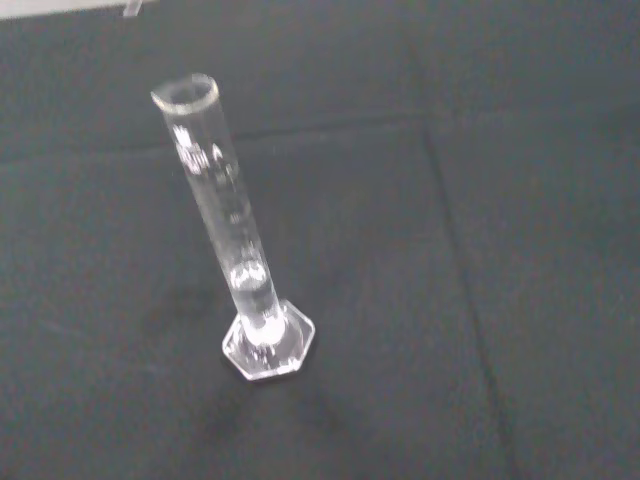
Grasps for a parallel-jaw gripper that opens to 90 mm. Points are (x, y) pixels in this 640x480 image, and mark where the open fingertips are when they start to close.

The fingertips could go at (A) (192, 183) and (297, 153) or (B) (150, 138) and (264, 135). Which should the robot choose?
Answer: B

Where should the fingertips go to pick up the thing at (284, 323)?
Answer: [[152, 160], [253, 132]]

